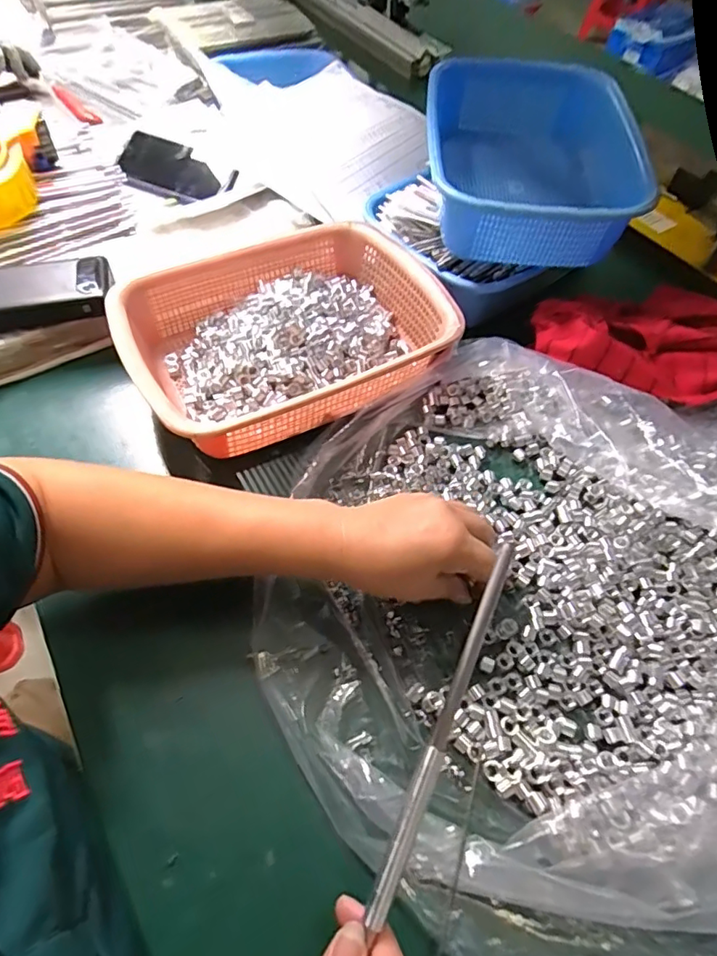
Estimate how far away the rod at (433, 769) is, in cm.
27.6
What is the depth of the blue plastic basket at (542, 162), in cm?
55.6
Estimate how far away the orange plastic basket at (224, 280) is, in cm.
51.1
